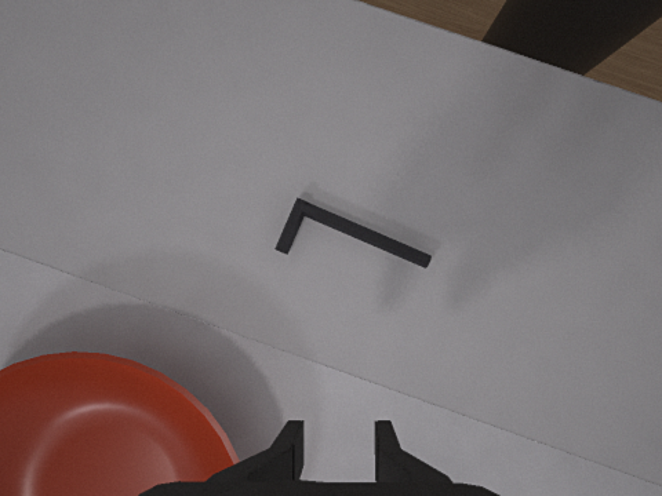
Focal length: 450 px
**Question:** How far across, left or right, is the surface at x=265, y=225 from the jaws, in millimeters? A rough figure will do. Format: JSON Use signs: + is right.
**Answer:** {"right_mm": -45}

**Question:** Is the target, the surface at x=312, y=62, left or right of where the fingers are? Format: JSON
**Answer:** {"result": "left"}

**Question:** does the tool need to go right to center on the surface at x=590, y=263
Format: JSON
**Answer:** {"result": true}

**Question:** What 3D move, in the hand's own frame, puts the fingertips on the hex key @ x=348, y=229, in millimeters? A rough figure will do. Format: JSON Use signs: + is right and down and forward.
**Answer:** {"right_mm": 0, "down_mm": -81, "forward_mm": 75}

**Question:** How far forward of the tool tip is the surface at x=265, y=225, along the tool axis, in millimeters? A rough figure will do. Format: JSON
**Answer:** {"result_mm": 81}

